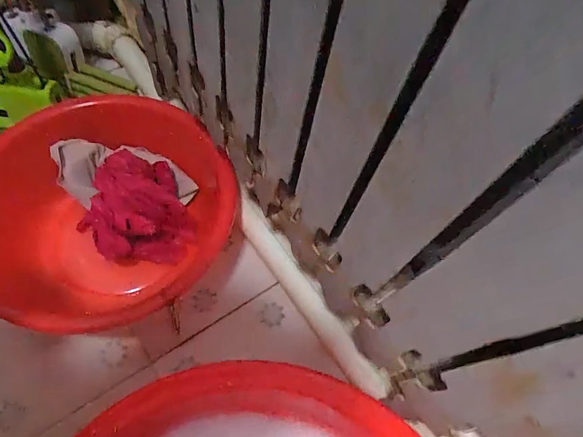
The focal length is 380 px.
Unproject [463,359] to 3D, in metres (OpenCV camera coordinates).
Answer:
(0.119, 0.099, 0.274)

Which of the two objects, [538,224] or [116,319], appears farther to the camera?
[116,319]

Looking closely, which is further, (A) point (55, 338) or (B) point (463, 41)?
(A) point (55, 338)

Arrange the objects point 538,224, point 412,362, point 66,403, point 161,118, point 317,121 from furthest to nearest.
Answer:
point 161,118, point 66,403, point 412,362, point 317,121, point 538,224

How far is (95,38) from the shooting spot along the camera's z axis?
78.3 cm

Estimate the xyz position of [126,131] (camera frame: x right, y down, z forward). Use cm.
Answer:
(-27.6, -14.5, 61.2)

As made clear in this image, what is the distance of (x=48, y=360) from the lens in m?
0.52

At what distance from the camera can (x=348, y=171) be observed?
0.35 meters

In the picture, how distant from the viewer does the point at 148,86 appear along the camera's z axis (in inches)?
31.65

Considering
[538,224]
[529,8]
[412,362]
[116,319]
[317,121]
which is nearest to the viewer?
[529,8]

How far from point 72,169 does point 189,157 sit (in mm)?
187

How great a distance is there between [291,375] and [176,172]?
0.40 m

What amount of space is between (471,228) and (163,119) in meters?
0.53

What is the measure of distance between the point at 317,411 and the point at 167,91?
0.54 m

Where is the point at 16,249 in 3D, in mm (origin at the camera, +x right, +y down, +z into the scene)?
(-378, 42, 488)

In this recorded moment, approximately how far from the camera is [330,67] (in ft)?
0.82

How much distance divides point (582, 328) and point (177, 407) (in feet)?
1.16

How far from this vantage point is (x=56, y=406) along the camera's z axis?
1.617 feet

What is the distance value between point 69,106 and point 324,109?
48.0cm

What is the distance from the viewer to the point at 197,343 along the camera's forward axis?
55.4 cm

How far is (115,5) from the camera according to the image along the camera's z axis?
0.76m

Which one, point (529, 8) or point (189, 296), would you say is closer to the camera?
point (529, 8)

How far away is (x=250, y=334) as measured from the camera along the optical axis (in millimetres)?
573
